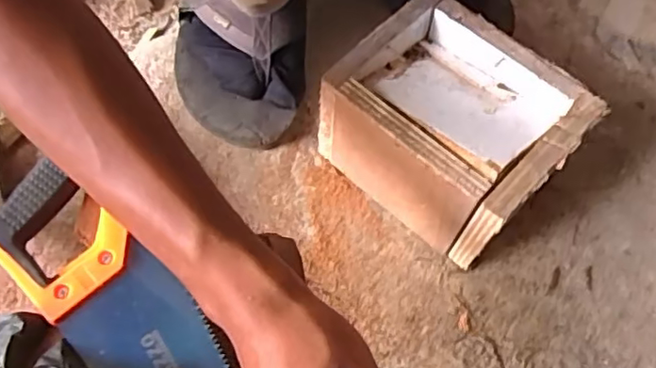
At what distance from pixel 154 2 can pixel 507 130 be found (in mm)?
395

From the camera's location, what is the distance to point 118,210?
306mm

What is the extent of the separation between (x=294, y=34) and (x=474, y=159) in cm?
20.6

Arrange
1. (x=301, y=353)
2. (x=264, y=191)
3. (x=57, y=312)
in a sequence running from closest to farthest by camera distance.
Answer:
(x=301, y=353) < (x=57, y=312) < (x=264, y=191)

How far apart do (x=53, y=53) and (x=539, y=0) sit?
0.48 metres

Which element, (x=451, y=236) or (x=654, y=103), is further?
(x=654, y=103)

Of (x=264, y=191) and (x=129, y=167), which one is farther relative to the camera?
(x=264, y=191)

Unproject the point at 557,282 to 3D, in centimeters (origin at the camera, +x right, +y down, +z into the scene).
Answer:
(17.9, 7.9, 47.8)

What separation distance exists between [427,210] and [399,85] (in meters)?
0.10

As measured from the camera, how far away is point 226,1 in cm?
52.5

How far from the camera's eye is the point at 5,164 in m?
0.50

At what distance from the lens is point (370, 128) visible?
0.43m

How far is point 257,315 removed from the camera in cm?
29.9

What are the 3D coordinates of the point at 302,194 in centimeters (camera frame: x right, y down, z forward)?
(-2.3, 0.9, 50.2)

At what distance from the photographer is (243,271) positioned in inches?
11.84

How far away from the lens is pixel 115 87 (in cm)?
31.5

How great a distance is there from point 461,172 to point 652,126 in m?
0.25

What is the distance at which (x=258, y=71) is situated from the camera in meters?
0.51

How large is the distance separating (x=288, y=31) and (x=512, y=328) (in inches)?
11.88

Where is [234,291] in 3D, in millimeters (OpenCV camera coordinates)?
(-49, 55, 301)

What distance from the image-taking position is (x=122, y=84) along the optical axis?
32.1 centimetres

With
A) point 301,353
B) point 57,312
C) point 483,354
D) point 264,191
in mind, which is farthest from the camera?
point 264,191

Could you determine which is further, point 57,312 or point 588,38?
point 588,38
